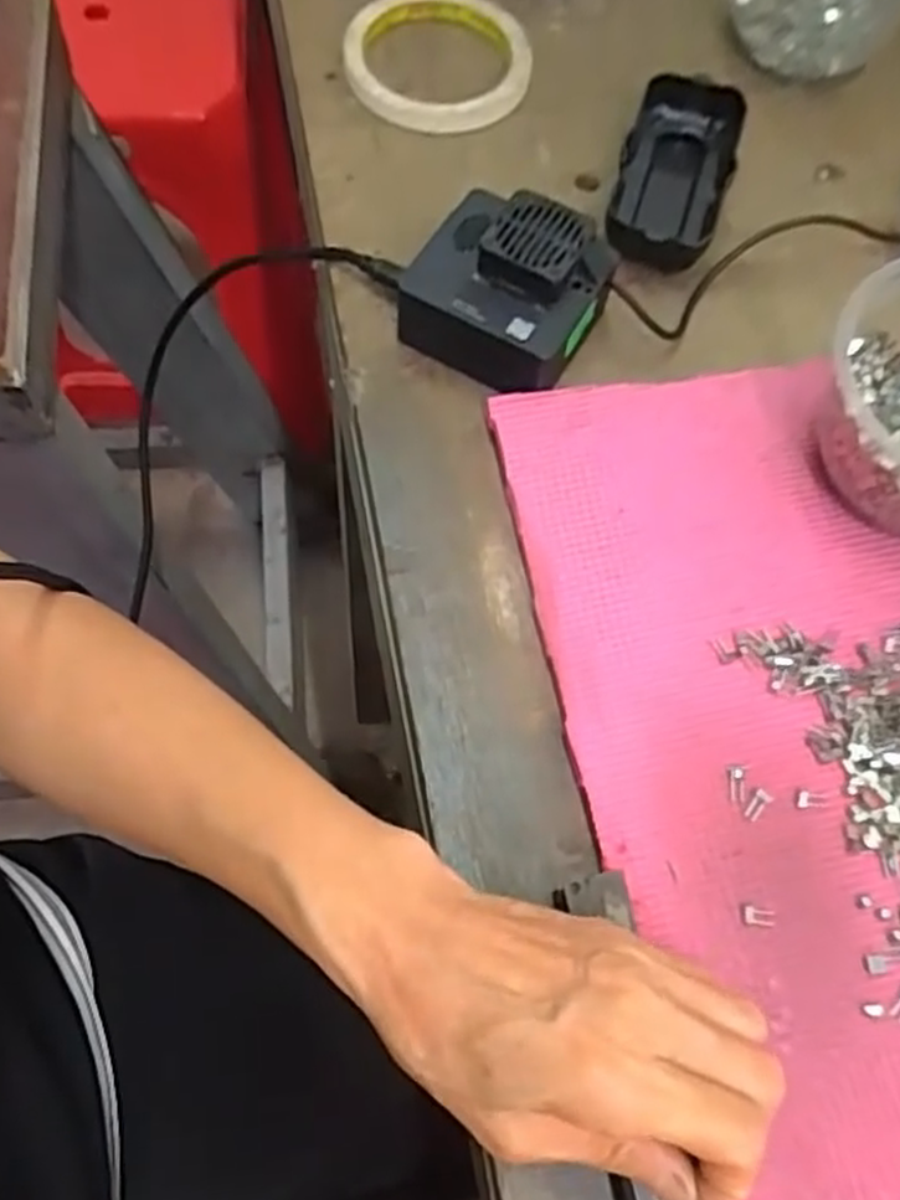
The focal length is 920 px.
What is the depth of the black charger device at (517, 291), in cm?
41.5
